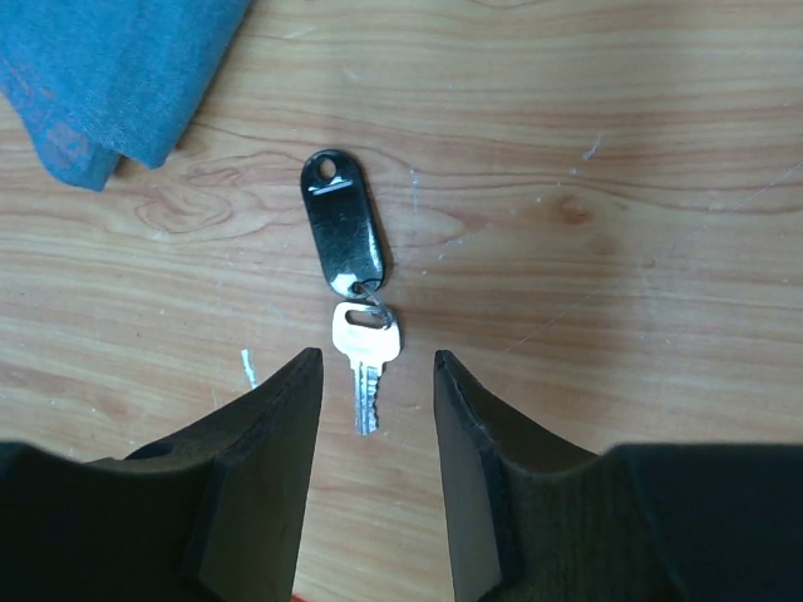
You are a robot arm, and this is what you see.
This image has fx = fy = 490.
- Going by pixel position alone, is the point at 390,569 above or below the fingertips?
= below
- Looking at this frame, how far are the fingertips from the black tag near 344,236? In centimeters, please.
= 4.2
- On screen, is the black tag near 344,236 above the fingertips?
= yes
